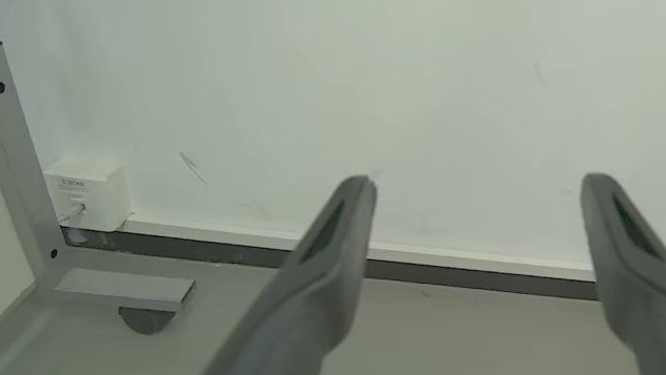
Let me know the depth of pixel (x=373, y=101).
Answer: 67.8 cm
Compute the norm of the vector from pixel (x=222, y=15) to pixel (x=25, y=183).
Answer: 29.6 cm
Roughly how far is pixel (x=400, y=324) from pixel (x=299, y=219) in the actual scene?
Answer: 21.7 cm
